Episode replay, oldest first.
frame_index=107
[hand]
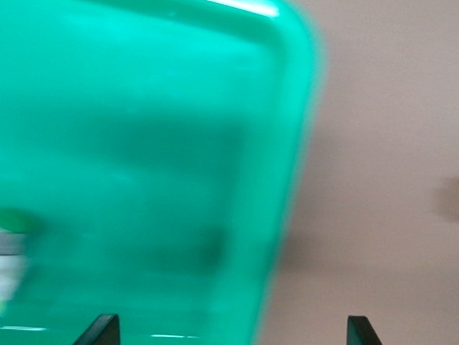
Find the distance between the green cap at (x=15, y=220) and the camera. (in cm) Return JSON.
{"estimate_cm": 25.0}

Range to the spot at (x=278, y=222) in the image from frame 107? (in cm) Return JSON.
{"estimate_cm": 24.3}

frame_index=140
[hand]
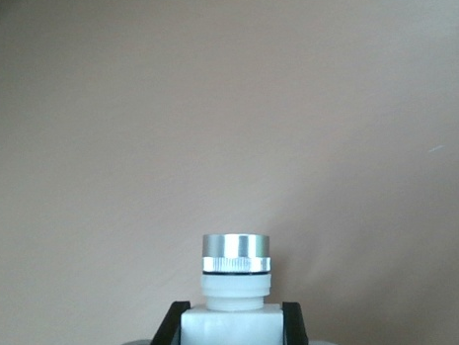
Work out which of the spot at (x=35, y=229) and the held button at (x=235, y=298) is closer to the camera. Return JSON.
{"estimate": "held button at (x=235, y=298)"}

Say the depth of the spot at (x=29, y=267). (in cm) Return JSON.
{"estimate_cm": 23.5}

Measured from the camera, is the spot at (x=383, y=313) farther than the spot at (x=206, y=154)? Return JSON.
{"estimate": false}

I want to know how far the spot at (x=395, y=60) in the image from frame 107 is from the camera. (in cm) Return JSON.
{"estimate_cm": 25.1}

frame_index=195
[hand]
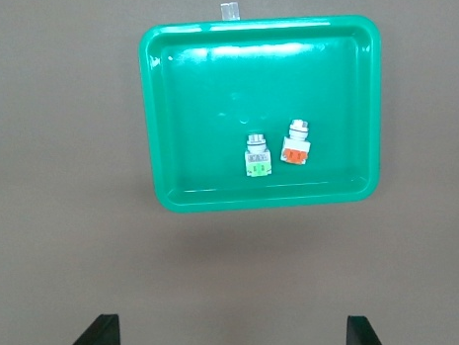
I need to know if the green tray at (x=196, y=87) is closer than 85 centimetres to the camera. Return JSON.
{"estimate": true}

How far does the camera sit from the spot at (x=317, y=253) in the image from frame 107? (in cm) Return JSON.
{"estimate_cm": 28.4}

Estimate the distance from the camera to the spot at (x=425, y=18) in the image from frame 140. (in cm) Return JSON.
{"estimate_cm": 25.6}

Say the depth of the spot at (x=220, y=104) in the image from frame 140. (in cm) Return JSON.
{"estimate_cm": 25.2}

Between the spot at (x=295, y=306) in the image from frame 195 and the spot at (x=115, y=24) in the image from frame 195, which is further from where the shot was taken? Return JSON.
{"estimate": "spot at (x=295, y=306) in the image from frame 195"}

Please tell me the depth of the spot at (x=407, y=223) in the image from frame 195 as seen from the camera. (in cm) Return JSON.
{"estimate_cm": 59.9}

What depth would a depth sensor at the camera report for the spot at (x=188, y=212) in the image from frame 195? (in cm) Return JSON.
{"estimate_cm": 57.1}

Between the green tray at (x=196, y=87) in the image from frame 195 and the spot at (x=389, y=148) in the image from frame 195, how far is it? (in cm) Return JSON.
{"estimate_cm": 30.7}

